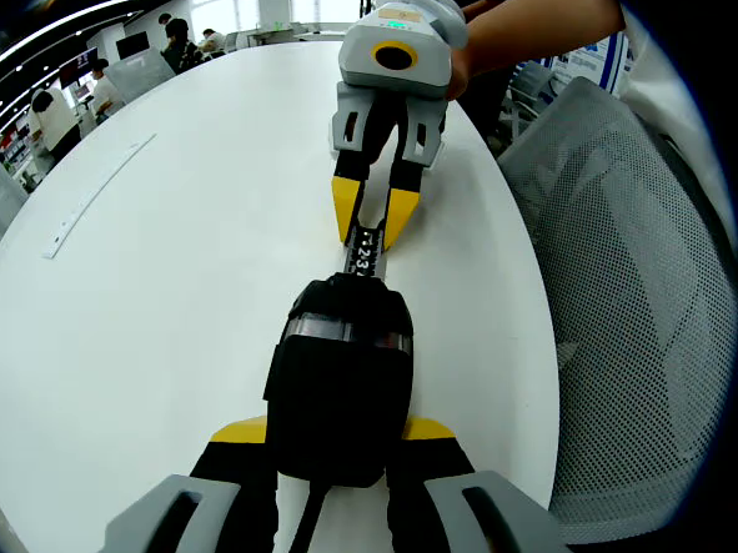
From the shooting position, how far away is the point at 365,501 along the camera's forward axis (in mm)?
109

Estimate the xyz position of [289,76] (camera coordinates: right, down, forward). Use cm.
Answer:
(-17.9, -49.2, 49.1)

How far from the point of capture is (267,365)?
0.485 feet

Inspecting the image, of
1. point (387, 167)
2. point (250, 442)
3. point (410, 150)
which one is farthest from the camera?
point (387, 167)

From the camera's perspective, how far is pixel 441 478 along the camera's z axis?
60 mm

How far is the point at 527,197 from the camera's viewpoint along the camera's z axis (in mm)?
269

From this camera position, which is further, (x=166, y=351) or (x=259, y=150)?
(x=259, y=150)

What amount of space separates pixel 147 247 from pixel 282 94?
0.393 meters

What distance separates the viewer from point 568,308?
19.9 centimetres

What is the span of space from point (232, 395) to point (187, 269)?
0.112 meters

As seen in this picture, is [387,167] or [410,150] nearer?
[410,150]

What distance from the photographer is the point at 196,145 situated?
293 millimetres

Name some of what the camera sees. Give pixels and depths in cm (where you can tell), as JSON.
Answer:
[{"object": "blade", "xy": [367, 256], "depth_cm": 19.1}, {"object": "grey mesh chair", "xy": [639, 296]}]

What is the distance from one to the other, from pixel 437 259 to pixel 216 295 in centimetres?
16.9

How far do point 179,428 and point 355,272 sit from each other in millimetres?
162

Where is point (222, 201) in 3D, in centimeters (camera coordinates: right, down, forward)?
(-14.1, -7.5, 22.4)

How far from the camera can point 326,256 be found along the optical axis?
0.194m

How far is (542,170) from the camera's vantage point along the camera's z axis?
25.0 centimetres
